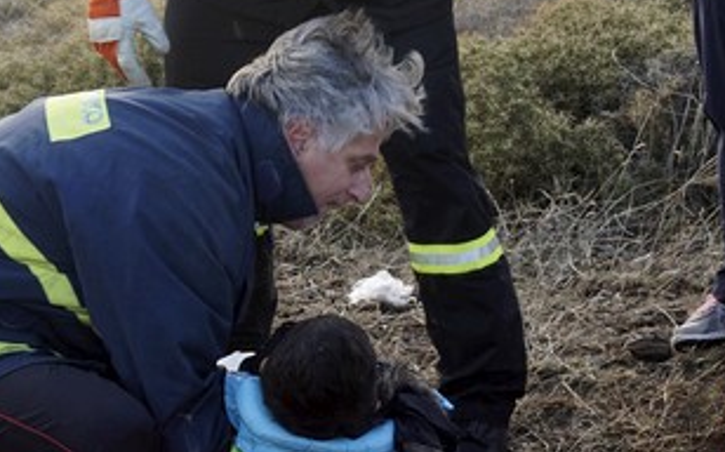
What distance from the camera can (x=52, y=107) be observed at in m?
2.82

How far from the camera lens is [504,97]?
5416 mm

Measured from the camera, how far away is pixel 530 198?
17.3 ft

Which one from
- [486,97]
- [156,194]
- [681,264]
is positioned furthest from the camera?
[486,97]

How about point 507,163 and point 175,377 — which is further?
point 507,163

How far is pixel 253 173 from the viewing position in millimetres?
2814

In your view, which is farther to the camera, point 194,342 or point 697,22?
point 697,22

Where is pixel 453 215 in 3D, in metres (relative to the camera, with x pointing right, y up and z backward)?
(0.21, 0.02, -3.44)

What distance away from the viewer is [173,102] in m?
2.84

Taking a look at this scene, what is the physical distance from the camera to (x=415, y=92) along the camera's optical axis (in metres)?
3.00

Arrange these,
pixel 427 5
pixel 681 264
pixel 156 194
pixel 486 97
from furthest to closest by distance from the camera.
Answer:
pixel 486 97, pixel 681 264, pixel 427 5, pixel 156 194

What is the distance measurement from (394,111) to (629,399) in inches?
55.5

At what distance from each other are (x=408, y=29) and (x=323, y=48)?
0.66m

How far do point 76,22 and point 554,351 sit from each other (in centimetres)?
589

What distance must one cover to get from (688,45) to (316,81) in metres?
3.12

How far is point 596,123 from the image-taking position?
5322mm

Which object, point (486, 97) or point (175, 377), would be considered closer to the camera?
point (175, 377)

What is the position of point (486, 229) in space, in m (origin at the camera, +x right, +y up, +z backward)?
(0.29, -0.01, -3.48)

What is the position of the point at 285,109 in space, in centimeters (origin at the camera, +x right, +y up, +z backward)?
(-15, 22, -280)

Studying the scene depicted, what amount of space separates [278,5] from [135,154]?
0.99m

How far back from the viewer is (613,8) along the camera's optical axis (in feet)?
19.9

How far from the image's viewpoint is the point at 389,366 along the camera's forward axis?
2.99 meters

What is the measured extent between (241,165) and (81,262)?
356 millimetres
